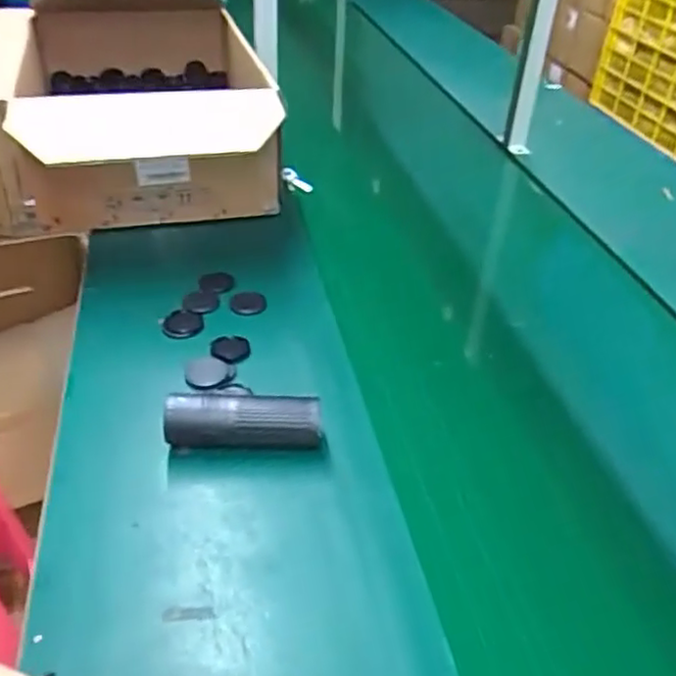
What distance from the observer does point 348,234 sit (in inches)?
52.32

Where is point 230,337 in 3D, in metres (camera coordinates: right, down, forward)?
(-0.143, -0.001, 0.886)

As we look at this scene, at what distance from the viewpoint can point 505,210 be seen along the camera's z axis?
148.1cm

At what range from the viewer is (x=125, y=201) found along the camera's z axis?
106.3cm

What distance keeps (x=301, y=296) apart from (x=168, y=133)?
0.285 m

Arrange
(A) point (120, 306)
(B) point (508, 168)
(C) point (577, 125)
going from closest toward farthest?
(A) point (120, 306) → (B) point (508, 168) → (C) point (577, 125)

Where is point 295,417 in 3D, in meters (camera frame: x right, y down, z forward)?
(-0.046, 0.085, 0.708)

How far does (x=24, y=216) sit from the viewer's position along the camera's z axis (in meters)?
2.520

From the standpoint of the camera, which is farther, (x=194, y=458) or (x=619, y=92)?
(x=619, y=92)

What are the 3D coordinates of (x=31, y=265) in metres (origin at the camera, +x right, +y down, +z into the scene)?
(-0.825, -0.197, 1.785)

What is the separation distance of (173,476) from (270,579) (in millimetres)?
179

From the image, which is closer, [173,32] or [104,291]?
[104,291]

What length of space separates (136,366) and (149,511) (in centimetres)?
25.7

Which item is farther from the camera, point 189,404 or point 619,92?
point 619,92

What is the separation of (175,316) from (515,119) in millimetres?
974

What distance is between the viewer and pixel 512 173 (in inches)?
58.93

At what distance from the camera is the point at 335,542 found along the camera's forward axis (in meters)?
0.629

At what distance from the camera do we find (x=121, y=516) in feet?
2.179

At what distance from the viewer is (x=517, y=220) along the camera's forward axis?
1448 mm

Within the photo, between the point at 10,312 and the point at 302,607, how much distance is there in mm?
1541

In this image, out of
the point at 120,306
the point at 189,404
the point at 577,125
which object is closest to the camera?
the point at 189,404

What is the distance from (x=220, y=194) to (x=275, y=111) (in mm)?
211

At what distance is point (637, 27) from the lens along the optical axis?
2344mm
